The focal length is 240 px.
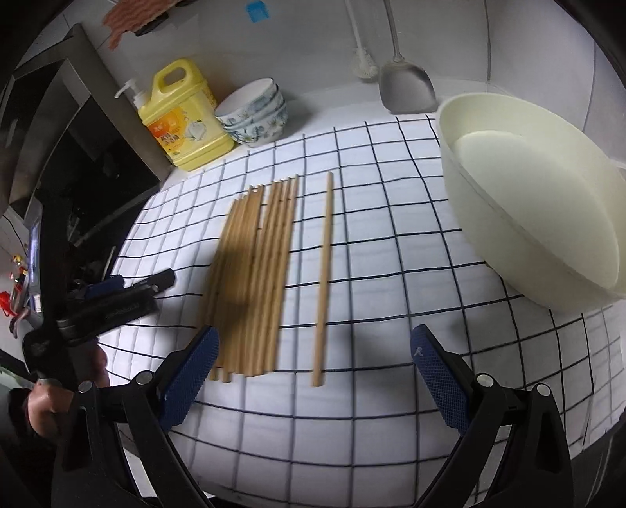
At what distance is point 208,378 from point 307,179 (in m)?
0.257

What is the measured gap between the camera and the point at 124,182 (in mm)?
418

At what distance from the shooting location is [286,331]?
7.98 inches

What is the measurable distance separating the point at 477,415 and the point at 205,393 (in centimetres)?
22.2

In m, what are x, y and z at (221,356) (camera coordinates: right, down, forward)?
(-0.087, 0.085, 0.204)

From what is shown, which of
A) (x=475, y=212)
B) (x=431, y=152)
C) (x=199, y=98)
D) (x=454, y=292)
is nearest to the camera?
(x=475, y=212)

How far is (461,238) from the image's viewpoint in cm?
19.8

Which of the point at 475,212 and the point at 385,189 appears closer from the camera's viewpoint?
the point at 475,212

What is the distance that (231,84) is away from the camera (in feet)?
1.124

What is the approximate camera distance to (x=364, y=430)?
144mm

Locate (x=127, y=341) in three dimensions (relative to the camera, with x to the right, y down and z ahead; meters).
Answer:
(-0.261, 0.105, 0.250)

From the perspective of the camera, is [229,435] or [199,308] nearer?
[229,435]

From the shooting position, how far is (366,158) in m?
0.285

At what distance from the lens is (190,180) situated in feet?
1.234

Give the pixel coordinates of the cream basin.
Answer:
(536,211)

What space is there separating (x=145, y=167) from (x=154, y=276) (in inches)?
15.42

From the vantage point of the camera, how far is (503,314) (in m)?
0.152

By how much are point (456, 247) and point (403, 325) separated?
0.295 ft
